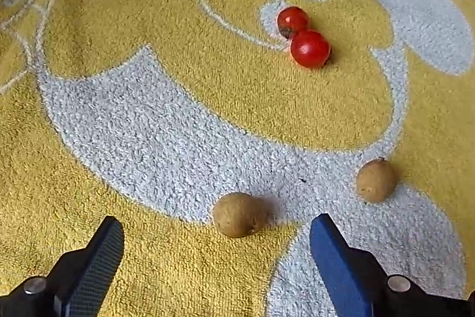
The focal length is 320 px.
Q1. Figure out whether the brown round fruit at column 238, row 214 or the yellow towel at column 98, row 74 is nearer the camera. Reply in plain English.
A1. The nearer to the camera, of the yellow towel at column 98, row 74 and the brown round fruit at column 238, row 214, is the brown round fruit.

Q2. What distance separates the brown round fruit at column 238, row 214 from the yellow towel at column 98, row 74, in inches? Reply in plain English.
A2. The brown round fruit at column 238, row 214 and the yellow towel at column 98, row 74 sit about 5.7 in from each other.

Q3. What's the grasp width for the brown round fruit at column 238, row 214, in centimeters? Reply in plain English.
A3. The true width of the brown round fruit at column 238, row 214 is 3.0 cm.

